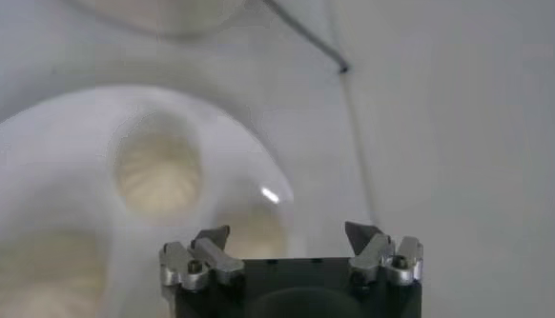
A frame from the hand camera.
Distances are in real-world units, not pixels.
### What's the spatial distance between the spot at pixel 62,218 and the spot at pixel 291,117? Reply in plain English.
The spot at pixel 62,218 and the spot at pixel 291,117 are 0.295 metres apart.

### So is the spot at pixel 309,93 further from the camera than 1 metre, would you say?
No.

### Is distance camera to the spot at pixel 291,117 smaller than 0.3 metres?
No.

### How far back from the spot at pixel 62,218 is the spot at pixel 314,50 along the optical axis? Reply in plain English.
Behind the spot at pixel 62,218, at a greater camera distance, sits the spot at pixel 314,50, by 0.264 metres.

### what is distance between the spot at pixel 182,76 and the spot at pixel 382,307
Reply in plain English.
The estimated distance from the spot at pixel 382,307 to the spot at pixel 182,76 is 0.322 metres.

